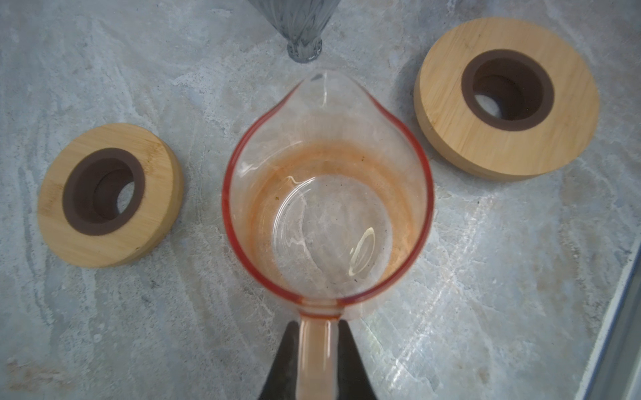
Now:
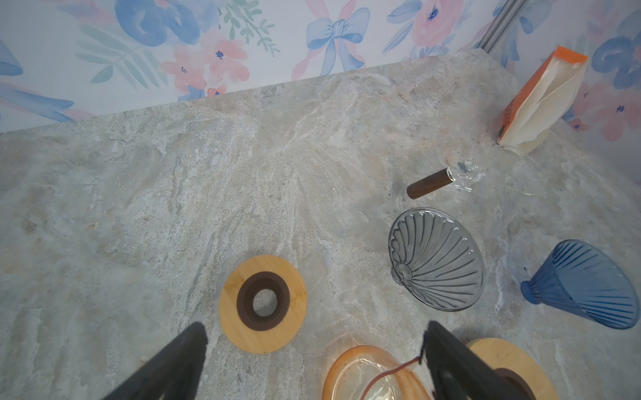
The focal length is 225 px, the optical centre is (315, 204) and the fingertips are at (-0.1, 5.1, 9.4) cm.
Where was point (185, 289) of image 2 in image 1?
[19, 255]
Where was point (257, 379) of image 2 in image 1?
[169, 286]
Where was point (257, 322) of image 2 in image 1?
[109, 222]
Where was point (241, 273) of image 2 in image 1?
[54, 180]
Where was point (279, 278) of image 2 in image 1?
[113, 150]
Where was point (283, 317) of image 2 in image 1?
[144, 192]
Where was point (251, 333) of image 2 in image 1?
[107, 239]
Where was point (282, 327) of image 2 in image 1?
[148, 205]
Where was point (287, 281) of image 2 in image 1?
[126, 146]
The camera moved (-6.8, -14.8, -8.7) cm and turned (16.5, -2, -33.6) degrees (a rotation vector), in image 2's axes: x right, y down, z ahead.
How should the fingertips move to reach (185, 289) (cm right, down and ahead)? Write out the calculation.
In image 1: (19, 255)
Lens distortion: small
With the camera's turn undone = (19, 255) rotated by (-16.5, 2, 33.6) degrees = (43, 150)
Shift in x = 43 - 185 = -142 px
Pixels from centre = 43 - 315 = -272 px
Depth = (focal length * move right - pixels from centre * move ahead) / shift = (225 * (-6.8) - (-272) * (-8.7)) / (-142) = (-1530 - 2366.4) / (-142) = -3896.4 / (-142) = 27.4 cm
Right of the camera ≈ -15.9 cm
Down from the camera ≈ 9.8 cm
From the fingertips = (right, down, depth) - fingertips = (-15.9, 9.8, 27.4) - (-0.1, 5.1, 9.4) = (-15.8, 4.7, 18.0) cm
Between the fingers? no
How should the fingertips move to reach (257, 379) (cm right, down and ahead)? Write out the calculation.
In image 1: (169, 286)
Lens distortion: small
With the camera's turn undone = (169, 286) rotated by (-16.5, 2, 33.6) degrees = (126, 256)
Shift in x = 126 - 257 = -131 px
Pixels from centre = 126 - 315 = -189 px
Depth = (focal length * move right - pixels from centre * move ahead) / shift = (225 * (-6.8) - (-189) * (-8.7)) / (-131) = (-1530 - 1644.3) / (-131) = -3174.3 / (-131) = 24.2 cm
Right of the camera ≈ -6.2 cm
Down from the camera ≈ 17.6 cm
From the fingertips = (right, down, depth) - fingertips = (-6.2, 17.6, 24.2) - (-0.1, 5.1, 9.4) = (-6.1, 12.5, 14.8) cm
Between the fingers? no
